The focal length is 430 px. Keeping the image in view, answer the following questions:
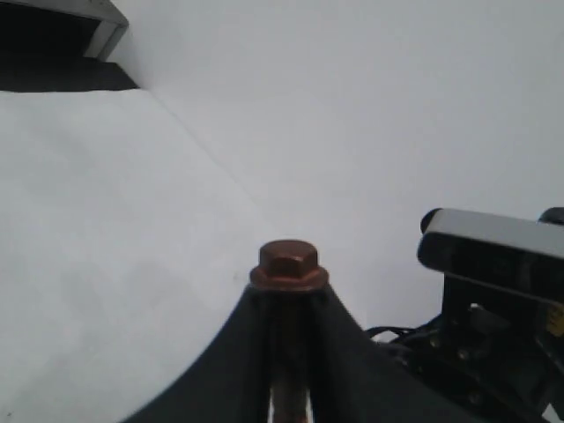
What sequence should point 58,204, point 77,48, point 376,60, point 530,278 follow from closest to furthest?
point 530,278, point 58,204, point 376,60, point 77,48

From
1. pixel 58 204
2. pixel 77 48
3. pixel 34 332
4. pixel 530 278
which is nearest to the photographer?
pixel 530 278

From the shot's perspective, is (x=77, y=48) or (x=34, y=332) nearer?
(x=34, y=332)

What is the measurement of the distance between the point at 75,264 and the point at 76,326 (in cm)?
6.4

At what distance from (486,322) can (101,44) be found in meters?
0.683

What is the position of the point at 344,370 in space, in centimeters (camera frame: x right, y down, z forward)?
(1.0, 3.0, 7.4)

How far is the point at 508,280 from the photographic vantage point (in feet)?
0.655

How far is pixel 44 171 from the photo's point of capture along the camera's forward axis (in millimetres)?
463

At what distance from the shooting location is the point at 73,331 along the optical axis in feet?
1.194

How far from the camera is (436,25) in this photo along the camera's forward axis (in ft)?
1.713

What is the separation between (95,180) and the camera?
506mm

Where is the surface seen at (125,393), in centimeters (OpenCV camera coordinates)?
(-12.8, 16.4, 35.9)

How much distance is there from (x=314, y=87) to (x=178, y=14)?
9.75 inches

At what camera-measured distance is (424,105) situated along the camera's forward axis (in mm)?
548

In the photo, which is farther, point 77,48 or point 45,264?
point 77,48

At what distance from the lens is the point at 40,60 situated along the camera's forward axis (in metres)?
0.602

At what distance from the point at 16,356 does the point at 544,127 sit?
1.824 ft

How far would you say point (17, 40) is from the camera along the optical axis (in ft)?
1.857

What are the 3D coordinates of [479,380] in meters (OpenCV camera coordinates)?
(0.089, 0.085, 0.198)

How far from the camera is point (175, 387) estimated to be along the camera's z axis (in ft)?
0.231

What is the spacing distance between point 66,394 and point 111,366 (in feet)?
0.144

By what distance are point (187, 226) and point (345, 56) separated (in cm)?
30.4

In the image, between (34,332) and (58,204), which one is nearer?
(34,332)
